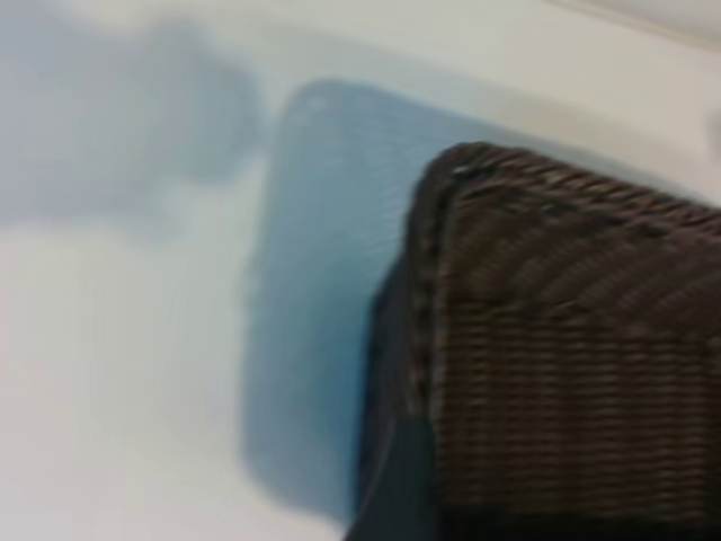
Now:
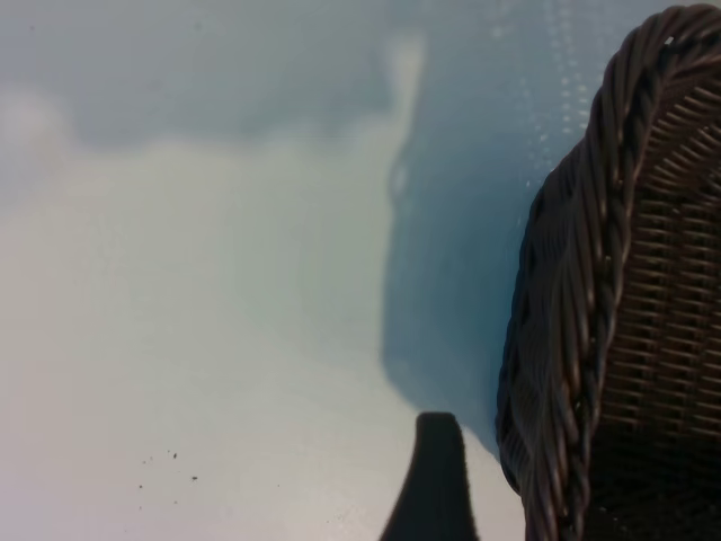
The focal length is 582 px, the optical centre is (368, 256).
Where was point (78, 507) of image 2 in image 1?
out of view
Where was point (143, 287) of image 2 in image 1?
out of view
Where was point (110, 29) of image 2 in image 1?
out of view
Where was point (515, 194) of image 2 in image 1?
[357, 300]
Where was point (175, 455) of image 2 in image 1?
out of view
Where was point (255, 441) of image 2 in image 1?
out of view
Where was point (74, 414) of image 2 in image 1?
out of view
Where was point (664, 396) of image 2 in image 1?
[499, 477]
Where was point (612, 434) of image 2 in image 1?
[458, 520]
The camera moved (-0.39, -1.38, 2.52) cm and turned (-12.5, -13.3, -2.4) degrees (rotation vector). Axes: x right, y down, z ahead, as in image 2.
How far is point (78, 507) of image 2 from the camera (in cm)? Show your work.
Same point in image 1: out of view, so can't triangulate
Depth by eye ~ 24.0 cm
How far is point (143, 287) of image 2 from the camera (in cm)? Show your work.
Same point in image 1: out of view, so can't triangulate
Depth by eye ~ 24.7 cm
